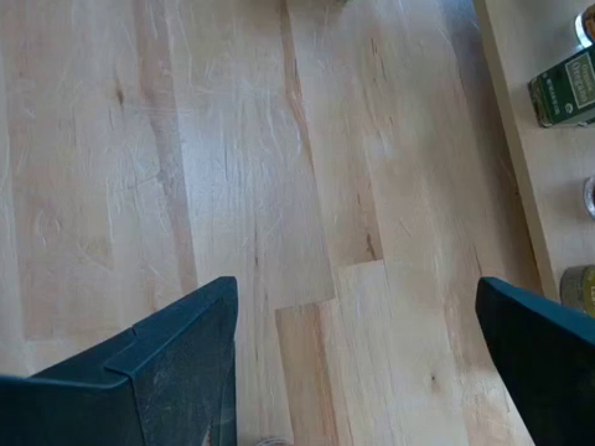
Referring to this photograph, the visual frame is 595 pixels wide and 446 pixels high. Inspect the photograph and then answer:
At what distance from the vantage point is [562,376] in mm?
71

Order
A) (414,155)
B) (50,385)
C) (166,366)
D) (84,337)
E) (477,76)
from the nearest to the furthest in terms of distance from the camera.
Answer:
(50,385), (166,366), (84,337), (414,155), (477,76)

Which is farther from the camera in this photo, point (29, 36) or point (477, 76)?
point (477, 76)

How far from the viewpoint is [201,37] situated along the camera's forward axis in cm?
26.9

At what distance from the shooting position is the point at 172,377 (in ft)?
0.23

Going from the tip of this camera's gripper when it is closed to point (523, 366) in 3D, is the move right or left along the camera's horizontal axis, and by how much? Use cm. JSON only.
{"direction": "right", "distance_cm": 3.1}

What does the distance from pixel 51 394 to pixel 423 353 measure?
0.28 metres

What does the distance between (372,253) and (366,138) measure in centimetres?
8.7

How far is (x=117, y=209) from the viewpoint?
0.23 metres

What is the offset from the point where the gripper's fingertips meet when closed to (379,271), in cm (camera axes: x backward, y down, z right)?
(-17.6, 1.6, 4.3)

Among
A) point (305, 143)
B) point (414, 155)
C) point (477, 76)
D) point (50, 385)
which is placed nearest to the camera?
point (50, 385)

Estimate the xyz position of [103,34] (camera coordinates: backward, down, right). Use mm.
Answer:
(-248, -114, -117)

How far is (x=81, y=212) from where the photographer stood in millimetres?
226

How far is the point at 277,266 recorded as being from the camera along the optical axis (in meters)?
0.26

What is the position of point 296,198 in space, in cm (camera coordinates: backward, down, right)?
(-27.2, -1.6, 0.0)

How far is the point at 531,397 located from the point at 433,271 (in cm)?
22.8

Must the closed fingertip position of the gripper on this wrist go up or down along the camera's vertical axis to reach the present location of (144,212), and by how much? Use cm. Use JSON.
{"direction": "up", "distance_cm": 2.5}

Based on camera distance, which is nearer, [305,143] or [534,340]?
[534,340]

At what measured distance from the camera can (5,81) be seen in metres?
0.23

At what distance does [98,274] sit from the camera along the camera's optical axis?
0.22 meters

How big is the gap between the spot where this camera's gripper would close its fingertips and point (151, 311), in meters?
0.16

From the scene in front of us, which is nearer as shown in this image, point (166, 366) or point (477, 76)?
point (166, 366)

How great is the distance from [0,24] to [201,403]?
0.826 feet

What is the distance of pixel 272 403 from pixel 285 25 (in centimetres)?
25.9

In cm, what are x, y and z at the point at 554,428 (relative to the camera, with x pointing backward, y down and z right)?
(-7.3, 3.9, 4.9)

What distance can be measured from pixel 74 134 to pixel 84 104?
0.02 meters

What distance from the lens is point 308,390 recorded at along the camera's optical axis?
252 millimetres
